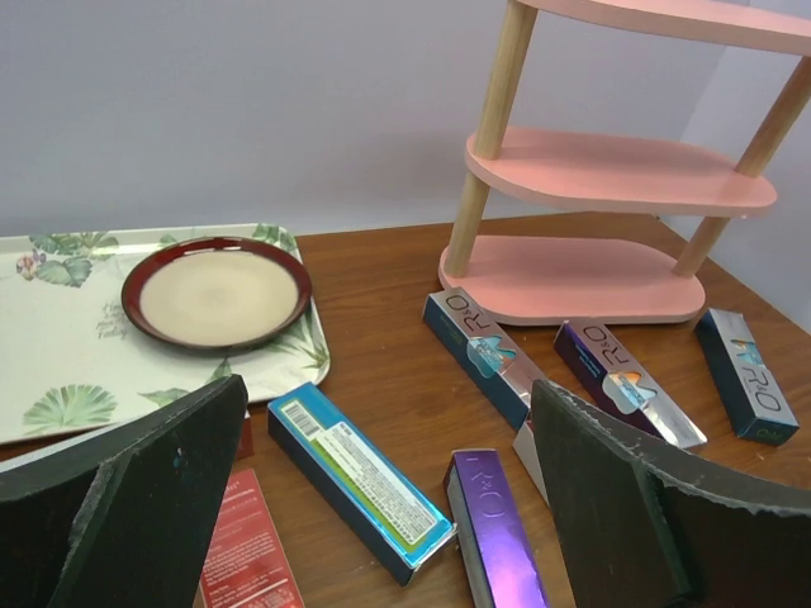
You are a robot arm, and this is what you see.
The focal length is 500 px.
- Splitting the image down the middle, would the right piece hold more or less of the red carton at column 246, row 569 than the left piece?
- Less
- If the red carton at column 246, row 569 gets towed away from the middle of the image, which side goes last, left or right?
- Right
